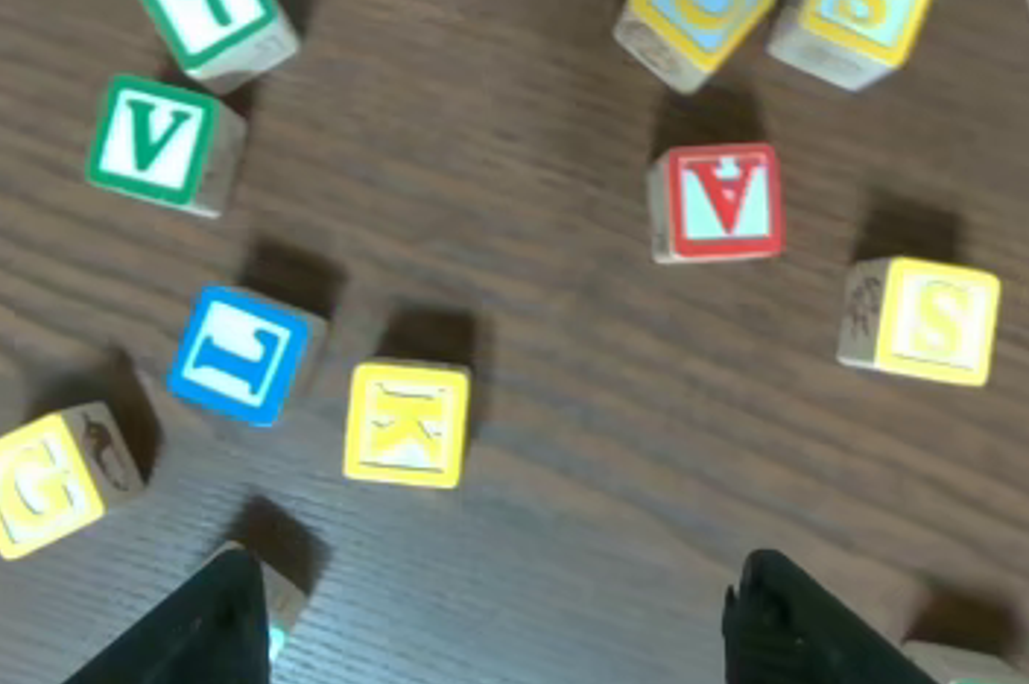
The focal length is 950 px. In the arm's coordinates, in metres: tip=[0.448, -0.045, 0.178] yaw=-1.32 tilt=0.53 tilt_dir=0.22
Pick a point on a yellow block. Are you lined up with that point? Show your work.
Yellow block: at (407, 419)
Spot straight below the gripper: (472, 438)
Error right in the image ≈ -0.017 m
Error up in the image ≈ 0.005 m
Image right, in the arm's axes = (cos(yaw), sin(yaw)) = (cos(-1.32), sin(-1.32)) = (0.248, -0.969)
Image up, in the arm's axes = (-sin(yaw), cos(yaw)) = (0.969, 0.248)
Move = error right × image right + error up × image up = -0.017 × (0.248, -0.969) + 0.005 × (0.969, 0.248) = (0.001, 0.018) m
Target = tip + move = (0.448, -0.045) + (0.001, 0.018) = (0.449, -0.027) m
Length of the move = √(0.001² + 0.018²) = 0.018 m
Lined up (within 0.02 m)? 0.018 < 0.02, so yes
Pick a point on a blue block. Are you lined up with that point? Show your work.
Blue block: at (244, 337)
Spot straight below the gripper: (472, 438)
Error right in the image ≈ -0.060 m
Error up in the image ≈ 0.026 m
Image right, in the arm's axes = (cos(yaw), sin(yaw)) = (cos(-1.32), sin(-1.32)) = (0.248, -0.969)
Image up, in the arm's axes = (-sin(yaw), cos(yaw)) = (0.969, 0.248)
Move = error right × image right + error up × image up = -0.060 × (0.248, -0.969) + 0.026 × (0.969, 0.248) = (0.010, 0.065) m
Target = tip + move = (0.448, -0.045) + (0.010, 0.065) = (0.458, 0.020) m
Length of the move = √(0.010² + 0.065²) = 0.066 m
Lined up (within 0.02 m)? 0.066 ≥ 0.02, so no
